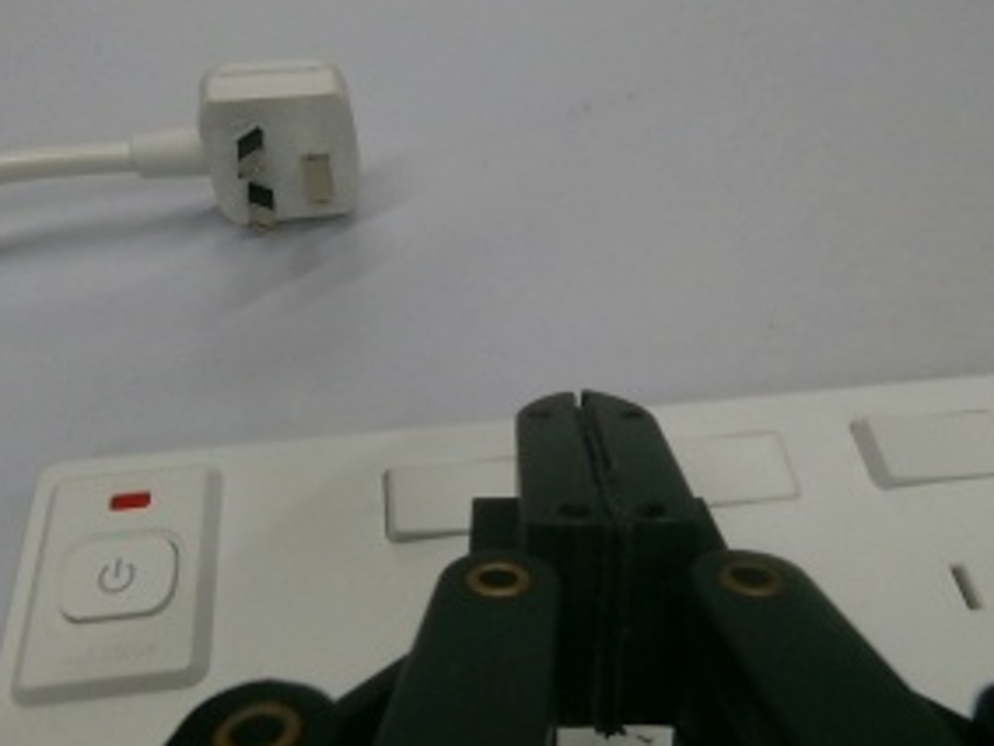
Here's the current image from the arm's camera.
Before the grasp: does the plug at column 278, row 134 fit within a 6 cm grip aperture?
yes
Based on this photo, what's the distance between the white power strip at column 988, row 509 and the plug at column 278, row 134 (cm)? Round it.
17 cm
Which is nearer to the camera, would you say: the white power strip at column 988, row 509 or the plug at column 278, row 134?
the white power strip
